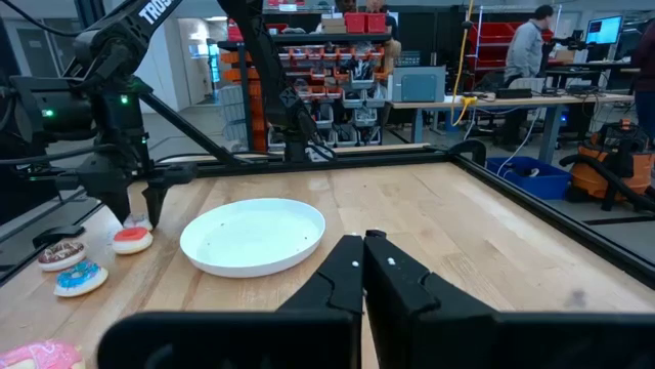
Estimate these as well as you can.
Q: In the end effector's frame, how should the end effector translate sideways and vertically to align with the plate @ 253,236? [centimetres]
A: Left: 12.0 cm, down: 17.9 cm.
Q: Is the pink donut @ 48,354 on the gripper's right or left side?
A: Left.
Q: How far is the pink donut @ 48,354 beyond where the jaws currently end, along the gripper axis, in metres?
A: Around 0.098 m.
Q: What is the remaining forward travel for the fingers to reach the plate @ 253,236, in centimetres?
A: Around 32.2 cm.
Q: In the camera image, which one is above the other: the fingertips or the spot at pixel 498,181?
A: The spot at pixel 498,181.
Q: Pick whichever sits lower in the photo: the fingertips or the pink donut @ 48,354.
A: The pink donut @ 48,354.
